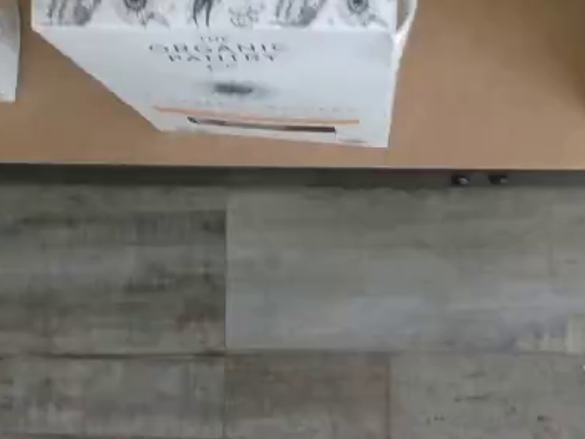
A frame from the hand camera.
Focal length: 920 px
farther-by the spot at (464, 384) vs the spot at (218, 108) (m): 0.124
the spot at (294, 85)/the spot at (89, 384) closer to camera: spot at (294, 85)
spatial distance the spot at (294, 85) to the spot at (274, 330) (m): 0.219
